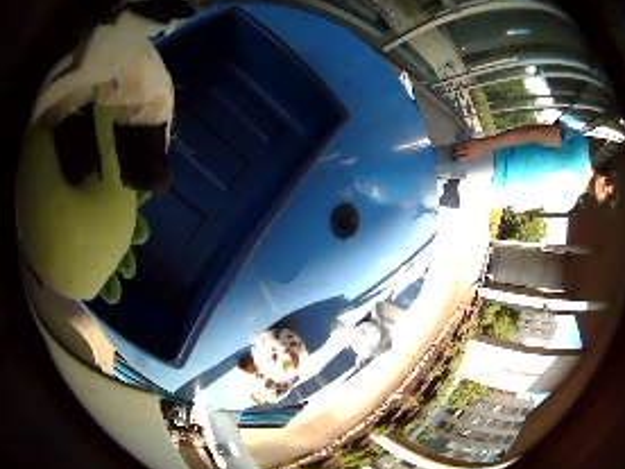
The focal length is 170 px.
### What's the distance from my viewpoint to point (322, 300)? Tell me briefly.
The depth is 0.343 m.

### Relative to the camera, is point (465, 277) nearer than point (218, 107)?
No

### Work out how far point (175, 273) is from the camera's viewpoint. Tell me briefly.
Depth: 0.199 m.

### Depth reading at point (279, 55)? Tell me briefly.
Roughly 0.131 m from the viewpoint.

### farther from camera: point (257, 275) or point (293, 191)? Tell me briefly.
It's point (257, 275).

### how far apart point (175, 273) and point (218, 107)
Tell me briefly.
Approximately 0.242 m.

